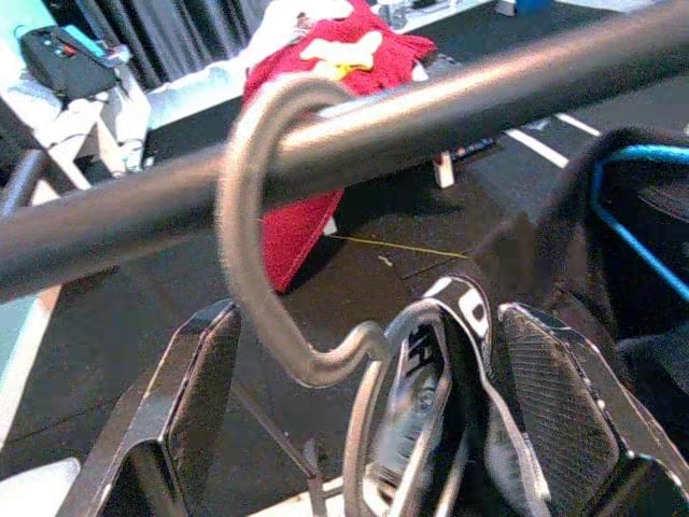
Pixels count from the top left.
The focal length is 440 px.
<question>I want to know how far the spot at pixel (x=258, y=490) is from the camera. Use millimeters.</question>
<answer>Roughly 894 mm.</answer>
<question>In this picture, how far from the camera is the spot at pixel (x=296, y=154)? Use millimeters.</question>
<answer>Roughly 96 mm.</answer>
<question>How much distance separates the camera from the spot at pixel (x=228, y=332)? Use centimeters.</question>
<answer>Roughly 9.5 cm.</answer>
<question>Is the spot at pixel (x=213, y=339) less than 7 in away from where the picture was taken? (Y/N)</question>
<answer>Y.</answer>
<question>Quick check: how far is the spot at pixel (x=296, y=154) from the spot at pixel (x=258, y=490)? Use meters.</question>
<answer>Roughly 0.952 m.</answer>
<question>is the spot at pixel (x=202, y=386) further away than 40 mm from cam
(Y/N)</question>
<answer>Y.</answer>
